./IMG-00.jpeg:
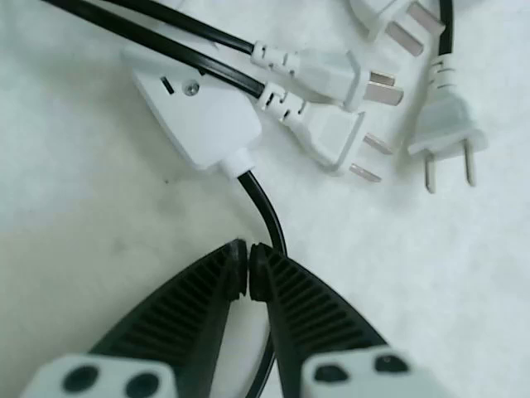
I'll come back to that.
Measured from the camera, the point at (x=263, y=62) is 0.130 m away.
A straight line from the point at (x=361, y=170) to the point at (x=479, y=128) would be 0.039 m long.
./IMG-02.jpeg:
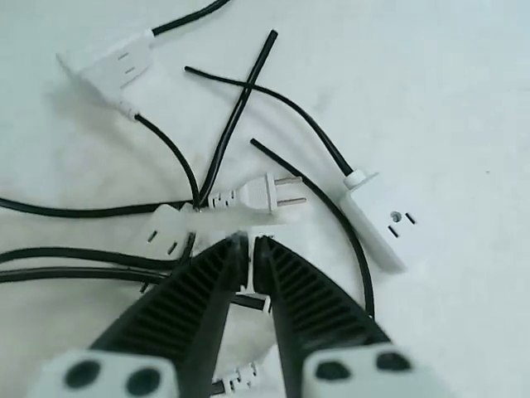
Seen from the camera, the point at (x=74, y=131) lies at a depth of 0.224 m.
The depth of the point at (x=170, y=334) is 0.087 m.
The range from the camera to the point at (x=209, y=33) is 0.247 m.
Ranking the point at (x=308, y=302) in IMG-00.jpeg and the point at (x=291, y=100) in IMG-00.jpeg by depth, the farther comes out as the point at (x=291, y=100) in IMG-00.jpeg.
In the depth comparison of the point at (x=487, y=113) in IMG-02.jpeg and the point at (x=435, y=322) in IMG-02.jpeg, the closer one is the point at (x=435, y=322) in IMG-02.jpeg.
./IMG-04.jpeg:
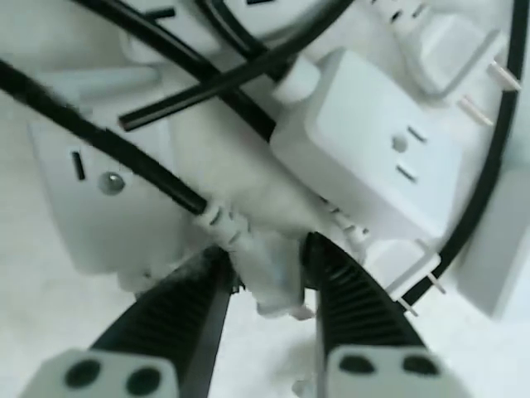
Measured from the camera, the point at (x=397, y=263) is 0.126 m away.
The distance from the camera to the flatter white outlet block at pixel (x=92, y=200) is 0.085 m.
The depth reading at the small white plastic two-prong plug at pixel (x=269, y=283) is 0.105 m.
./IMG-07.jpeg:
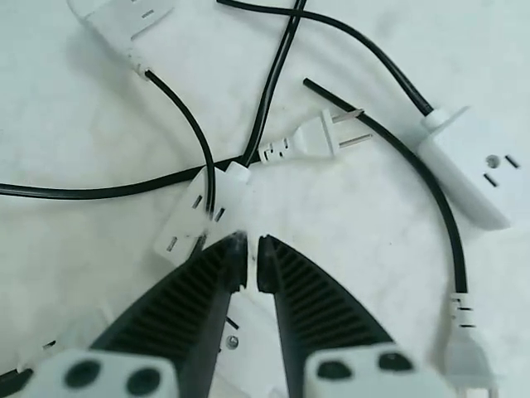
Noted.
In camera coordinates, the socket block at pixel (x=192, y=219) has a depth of 0.164 m.
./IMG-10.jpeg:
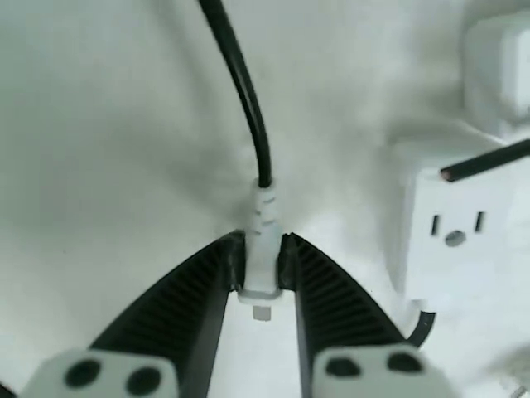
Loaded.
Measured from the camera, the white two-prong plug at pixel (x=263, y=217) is 0.112 m away.
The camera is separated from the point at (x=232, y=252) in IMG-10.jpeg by 0.115 m.
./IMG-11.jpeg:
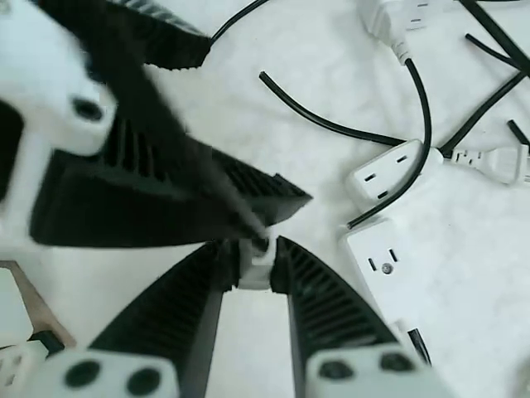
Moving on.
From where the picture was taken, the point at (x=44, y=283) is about 0.216 m away.
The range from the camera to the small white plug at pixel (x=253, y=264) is 0.123 m.
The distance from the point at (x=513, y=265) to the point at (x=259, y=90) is 0.183 m.
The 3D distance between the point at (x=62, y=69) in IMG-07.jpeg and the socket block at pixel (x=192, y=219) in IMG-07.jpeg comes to 0.122 m.
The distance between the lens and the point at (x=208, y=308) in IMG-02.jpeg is 0.098 m.
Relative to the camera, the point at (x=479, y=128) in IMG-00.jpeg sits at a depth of 0.116 m.
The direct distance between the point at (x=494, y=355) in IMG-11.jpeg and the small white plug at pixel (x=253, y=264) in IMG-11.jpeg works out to 0.150 m.
